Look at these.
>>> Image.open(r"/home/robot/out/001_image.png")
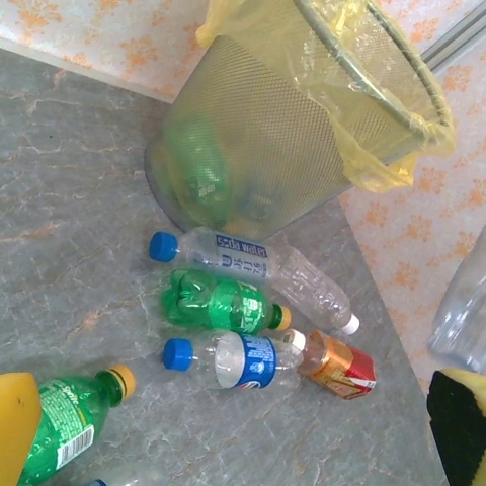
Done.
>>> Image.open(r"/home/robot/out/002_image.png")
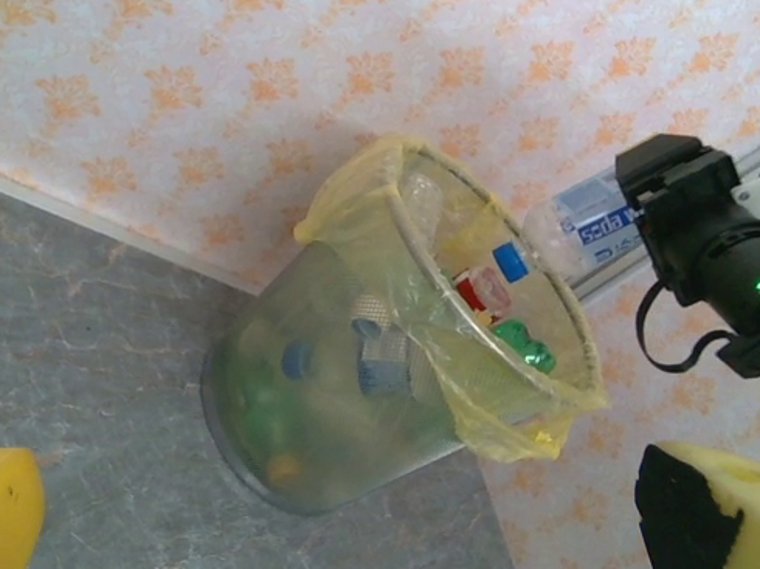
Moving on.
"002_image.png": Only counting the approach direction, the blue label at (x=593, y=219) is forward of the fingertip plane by 37.2 centimeters.
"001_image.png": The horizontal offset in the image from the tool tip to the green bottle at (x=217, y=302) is 1.5 centimeters left.
